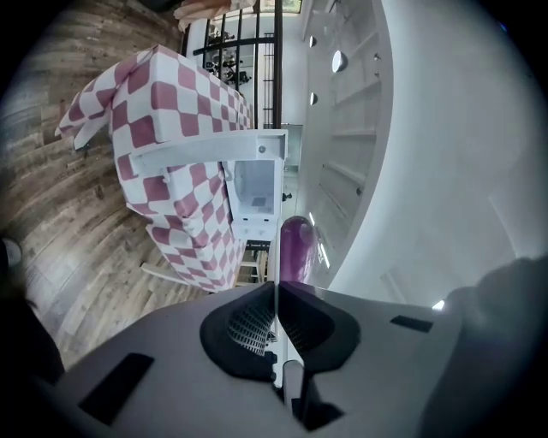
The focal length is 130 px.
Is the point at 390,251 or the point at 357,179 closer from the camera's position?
the point at 390,251

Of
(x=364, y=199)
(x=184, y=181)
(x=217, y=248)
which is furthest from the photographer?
(x=364, y=199)

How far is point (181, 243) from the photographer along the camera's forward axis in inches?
15.32

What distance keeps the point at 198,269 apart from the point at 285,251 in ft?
1.70

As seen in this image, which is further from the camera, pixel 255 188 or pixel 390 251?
pixel 390 251

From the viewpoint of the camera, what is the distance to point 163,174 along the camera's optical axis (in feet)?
0.81

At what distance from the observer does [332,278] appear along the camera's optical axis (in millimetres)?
2422

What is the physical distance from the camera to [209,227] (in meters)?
0.45

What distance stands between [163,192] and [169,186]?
0.03 metres

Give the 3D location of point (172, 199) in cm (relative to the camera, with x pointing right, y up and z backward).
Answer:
(-26.5, 4.8, -28.6)

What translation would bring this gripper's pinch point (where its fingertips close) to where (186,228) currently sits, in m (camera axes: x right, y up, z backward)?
(-0.275, 0.021, -0.238)

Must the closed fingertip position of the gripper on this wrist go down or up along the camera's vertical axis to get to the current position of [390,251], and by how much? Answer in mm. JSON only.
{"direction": "down", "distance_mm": 590}

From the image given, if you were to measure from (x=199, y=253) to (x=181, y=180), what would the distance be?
0.26 meters

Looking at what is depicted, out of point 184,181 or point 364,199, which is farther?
point 364,199

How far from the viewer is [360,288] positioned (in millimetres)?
2639

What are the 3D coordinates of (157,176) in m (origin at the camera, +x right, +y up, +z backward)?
(-0.289, 0.103, -0.247)

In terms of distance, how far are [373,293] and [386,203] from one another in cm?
259.3

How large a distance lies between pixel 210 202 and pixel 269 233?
1.050 feet

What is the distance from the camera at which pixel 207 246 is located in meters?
0.43

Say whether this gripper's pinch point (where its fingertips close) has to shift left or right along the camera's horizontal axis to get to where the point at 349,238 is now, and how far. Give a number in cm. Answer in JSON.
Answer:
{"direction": "right", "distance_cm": 121.2}

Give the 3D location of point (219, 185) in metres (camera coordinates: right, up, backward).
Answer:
(-0.231, 0.139, -0.514)

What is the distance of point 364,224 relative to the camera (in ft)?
5.35

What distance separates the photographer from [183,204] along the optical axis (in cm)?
30.6

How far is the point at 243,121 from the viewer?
713 millimetres

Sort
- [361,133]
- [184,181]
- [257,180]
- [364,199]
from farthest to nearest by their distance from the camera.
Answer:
[361,133], [364,199], [257,180], [184,181]

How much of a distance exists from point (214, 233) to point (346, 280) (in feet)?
9.62

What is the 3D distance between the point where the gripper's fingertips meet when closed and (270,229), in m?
0.52
